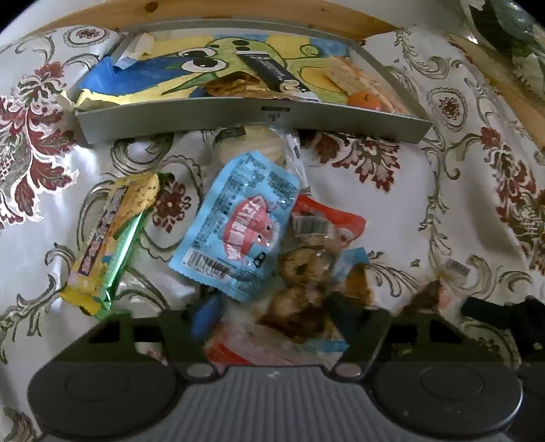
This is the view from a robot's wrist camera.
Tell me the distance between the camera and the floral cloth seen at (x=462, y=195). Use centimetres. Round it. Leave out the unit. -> 23
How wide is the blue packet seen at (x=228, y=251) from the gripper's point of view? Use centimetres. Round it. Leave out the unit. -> 6
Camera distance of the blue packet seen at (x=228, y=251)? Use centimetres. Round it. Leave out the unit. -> 15
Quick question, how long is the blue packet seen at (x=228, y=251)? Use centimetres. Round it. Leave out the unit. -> 9
